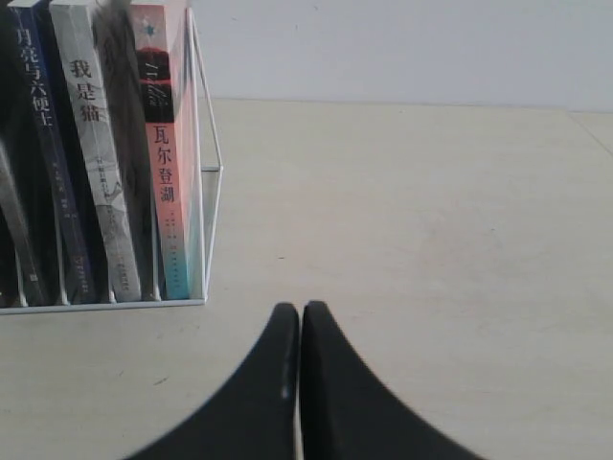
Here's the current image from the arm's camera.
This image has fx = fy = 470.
To approach the red-orange-spined book at (164, 163) from its side facing toward the gripper, should you come in from the right or left, in the camera's view?
right
Which image half, left or right, should the arm drop a lid in so it shares a side with the grey-spined book at (91, 154)?
left
